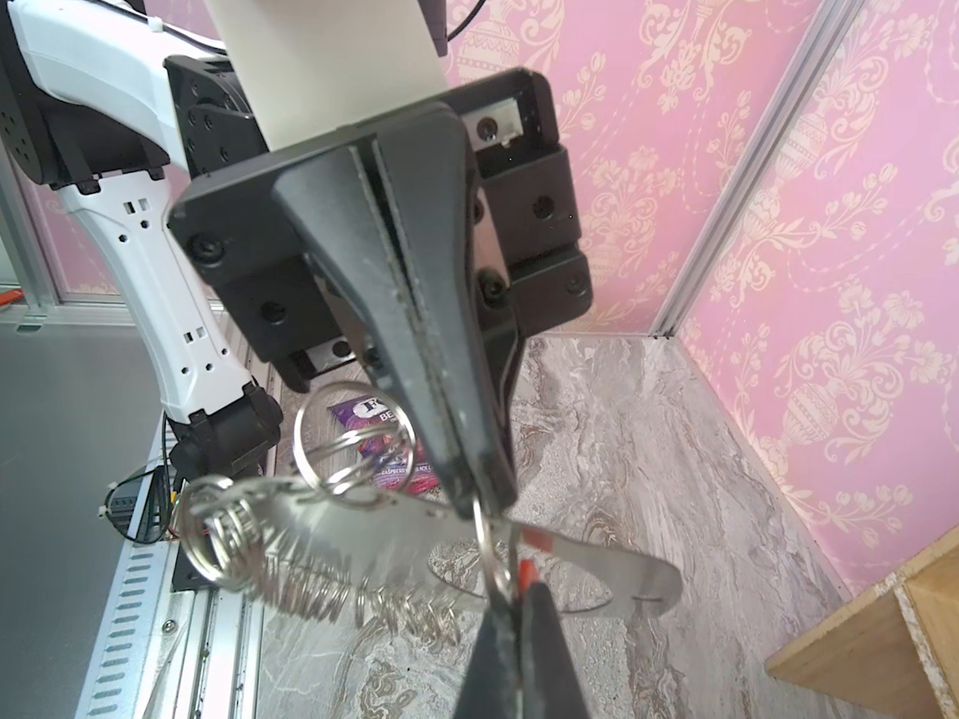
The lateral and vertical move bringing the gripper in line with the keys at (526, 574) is 0.1 in to the right and 0.2 in up.
